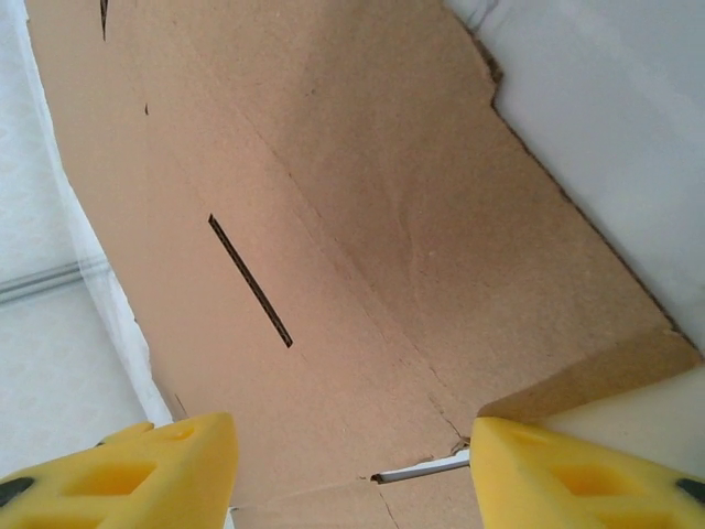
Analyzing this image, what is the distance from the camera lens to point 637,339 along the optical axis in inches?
2.50

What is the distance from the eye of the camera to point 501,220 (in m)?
0.074

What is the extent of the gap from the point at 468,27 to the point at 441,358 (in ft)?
0.216

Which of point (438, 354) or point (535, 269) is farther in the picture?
point (438, 354)

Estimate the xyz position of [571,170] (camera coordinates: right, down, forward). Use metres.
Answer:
(0.032, -0.014, 0.063)

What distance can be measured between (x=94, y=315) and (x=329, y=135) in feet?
3.023

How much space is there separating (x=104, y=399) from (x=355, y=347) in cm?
83.2

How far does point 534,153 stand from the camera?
0.218 ft

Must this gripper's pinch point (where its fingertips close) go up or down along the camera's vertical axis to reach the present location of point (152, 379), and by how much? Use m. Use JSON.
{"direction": "down", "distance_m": 0.102}

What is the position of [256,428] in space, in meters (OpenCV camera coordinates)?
(-0.052, 0.087, 0.234)

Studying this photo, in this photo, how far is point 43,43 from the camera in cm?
32.9

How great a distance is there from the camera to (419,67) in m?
0.076

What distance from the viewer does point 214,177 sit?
6.35 inches

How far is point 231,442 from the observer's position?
91 millimetres

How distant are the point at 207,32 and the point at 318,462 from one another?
0.163 metres

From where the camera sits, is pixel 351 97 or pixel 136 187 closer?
pixel 351 97

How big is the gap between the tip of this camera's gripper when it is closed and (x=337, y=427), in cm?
6.4

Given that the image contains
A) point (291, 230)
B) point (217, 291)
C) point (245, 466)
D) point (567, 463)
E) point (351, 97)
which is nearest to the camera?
point (567, 463)

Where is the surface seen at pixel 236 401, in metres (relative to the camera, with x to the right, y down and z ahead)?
(-0.066, 0.077, 0.248)

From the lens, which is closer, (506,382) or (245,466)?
(506,382)

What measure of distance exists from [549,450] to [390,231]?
52mm

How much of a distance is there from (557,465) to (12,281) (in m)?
1.001

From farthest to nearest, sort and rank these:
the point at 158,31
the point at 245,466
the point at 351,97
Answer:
the point at 245,466
the point at 158,31
the point at 351,97

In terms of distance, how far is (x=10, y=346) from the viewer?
0.780m

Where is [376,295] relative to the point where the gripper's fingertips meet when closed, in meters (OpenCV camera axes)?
(0.005, -0.029, 0.016)

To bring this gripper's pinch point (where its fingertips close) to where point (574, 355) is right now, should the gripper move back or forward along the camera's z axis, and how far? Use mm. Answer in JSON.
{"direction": "back", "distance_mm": 21}

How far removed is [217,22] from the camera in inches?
4.82
